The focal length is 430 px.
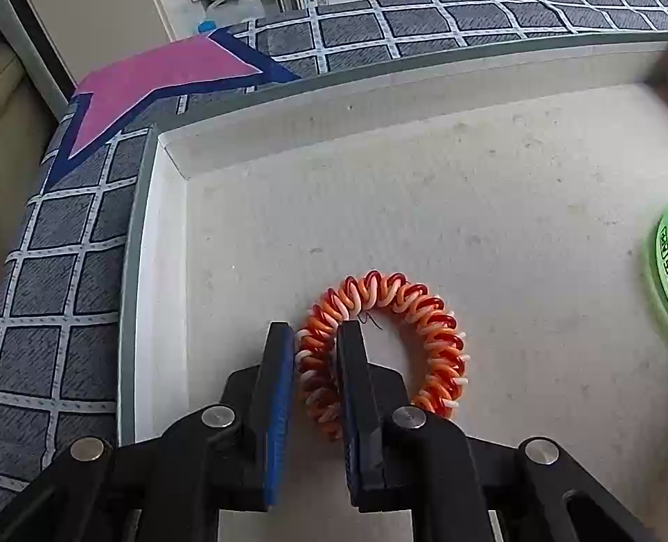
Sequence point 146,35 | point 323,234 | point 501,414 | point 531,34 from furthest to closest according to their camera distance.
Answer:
point 146,35 → point 531,34 → point 323,234 → point 501,414

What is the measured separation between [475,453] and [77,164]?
9.70 inches

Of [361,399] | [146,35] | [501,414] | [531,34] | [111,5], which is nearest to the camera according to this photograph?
[361,399]

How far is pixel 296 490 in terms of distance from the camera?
0.115 m

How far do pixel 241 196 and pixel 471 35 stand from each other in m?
0.172

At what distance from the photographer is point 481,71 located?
0.549ft

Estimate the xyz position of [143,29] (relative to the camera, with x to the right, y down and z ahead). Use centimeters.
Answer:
(-38.0, -47.3, 68.9)

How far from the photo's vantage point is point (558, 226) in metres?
0.147

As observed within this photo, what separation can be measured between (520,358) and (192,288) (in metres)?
0.119

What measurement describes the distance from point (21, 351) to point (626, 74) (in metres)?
0.337

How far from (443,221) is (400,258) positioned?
2.3 centimetres

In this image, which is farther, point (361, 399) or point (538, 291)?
point (538, 291)

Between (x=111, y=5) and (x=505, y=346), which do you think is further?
(x=111, y=5)

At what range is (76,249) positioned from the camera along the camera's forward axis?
0.598ft

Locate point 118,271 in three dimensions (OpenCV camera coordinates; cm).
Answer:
(-9.5, 0.2, 17.3)

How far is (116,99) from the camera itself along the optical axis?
9.58 inches

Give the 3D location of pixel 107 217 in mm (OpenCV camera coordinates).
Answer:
(-112, -25, 191)

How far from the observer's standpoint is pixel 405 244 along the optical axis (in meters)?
0.153

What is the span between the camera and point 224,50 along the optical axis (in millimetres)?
248

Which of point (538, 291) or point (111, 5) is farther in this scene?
point (111, 5)

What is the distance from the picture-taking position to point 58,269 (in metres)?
0.177

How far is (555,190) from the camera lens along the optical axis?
155 millimetres

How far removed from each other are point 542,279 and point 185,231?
14.1cm
